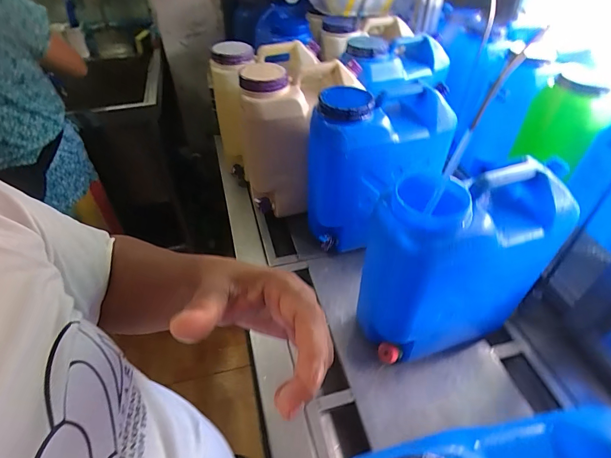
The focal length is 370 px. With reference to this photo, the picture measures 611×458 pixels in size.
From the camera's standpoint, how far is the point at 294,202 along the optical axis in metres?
1.10

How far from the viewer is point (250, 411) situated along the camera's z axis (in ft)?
4.59

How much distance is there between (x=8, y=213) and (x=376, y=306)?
623mm

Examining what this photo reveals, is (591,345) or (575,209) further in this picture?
(591,345)

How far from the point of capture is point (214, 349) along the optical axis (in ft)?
5.17

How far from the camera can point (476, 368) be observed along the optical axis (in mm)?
818

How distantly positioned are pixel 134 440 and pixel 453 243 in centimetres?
45.8

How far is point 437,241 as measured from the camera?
0.53 meters

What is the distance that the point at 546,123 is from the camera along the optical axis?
1.09 m

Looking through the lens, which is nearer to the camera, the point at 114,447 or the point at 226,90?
the point at 114,447

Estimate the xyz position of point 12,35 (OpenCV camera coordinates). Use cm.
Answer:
(-72.5, -47.9, 90.4)

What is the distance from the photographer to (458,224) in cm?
53.3

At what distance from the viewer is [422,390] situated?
799 mm

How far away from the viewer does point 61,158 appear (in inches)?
42.05

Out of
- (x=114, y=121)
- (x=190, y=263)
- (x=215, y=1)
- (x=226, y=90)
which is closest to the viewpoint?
(x=190, y=263)

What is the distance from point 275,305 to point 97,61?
194.8 cm

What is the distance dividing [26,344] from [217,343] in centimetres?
144.4

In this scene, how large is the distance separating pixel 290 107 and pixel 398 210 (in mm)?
479

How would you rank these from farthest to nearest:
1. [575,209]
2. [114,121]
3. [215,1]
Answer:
[215,1]
[114,121]
[575,209]

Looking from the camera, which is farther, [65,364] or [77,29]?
[77,29]

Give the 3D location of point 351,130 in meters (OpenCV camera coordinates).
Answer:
(0.098, -0.211, 0.782)

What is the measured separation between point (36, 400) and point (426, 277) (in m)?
0.50

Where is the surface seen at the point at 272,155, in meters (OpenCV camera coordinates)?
(-0.090, -0.198, 0.987)
